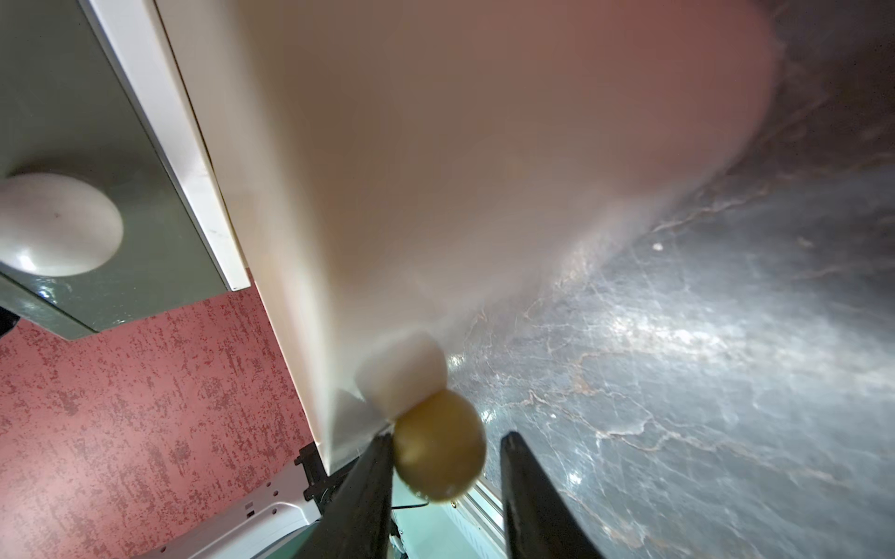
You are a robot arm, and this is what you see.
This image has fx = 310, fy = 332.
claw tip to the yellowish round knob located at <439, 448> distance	0.4 inches.
